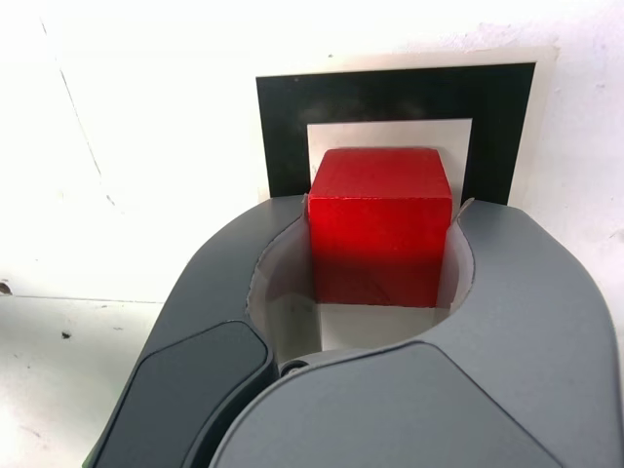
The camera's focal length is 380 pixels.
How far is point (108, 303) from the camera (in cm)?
21.1
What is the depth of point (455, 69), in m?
0.131
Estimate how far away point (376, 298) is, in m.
0.118
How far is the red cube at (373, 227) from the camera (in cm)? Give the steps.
Real size ≈ 3.9 cm
Edge pixels: (310, 227), (448, 227)
Size in the image = 448 − 310 = 138 px
Distance = focal length × real size / size in the image = 380 × 3.9 / 138 = 10.7 cm
